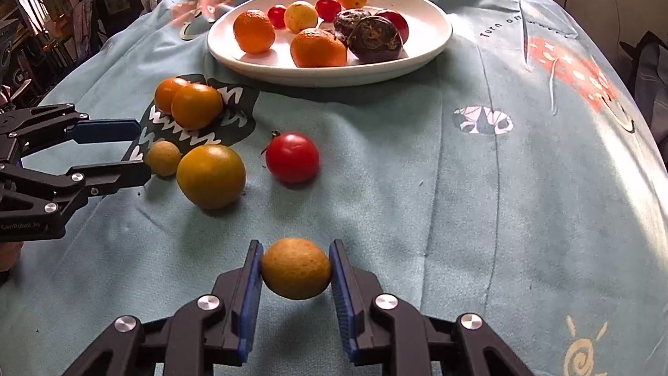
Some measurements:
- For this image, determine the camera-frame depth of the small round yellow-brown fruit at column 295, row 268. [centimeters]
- Somewhere near 10.2 cm.
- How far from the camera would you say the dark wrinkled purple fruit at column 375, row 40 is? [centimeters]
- 21.0 cm or so.
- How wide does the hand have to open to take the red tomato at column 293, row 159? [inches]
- About 1.2 in across.
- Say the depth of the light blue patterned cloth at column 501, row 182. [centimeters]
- 13.8 cm, roughly.
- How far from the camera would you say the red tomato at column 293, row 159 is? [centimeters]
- I'd say 15.7 cm.
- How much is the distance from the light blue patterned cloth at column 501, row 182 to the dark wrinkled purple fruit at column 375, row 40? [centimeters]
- Around 14.8 cm, point to point.
